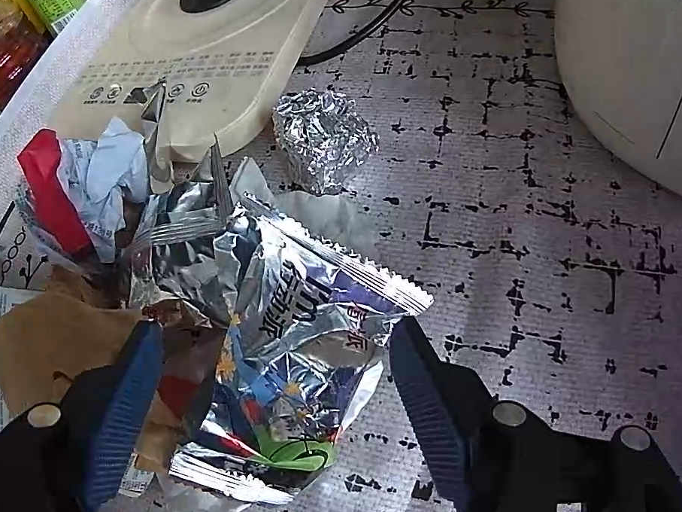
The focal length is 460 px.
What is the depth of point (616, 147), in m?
0.157
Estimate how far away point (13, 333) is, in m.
0.121
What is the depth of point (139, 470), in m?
0.169
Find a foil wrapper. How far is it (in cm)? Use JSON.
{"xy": [321, 132], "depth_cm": 19.7}
